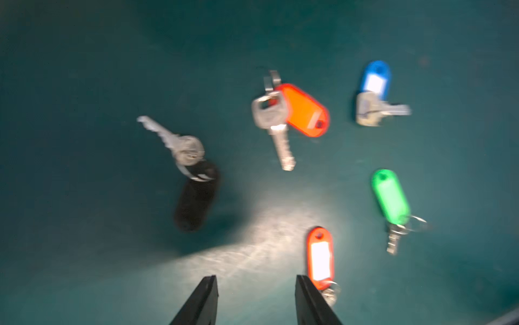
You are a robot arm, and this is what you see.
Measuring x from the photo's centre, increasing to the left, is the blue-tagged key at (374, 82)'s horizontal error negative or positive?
Negative.
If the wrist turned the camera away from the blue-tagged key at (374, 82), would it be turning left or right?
Left.
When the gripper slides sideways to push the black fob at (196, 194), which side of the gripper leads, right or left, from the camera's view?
Left.
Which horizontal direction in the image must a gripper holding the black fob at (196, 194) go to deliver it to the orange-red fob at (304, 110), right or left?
Right.
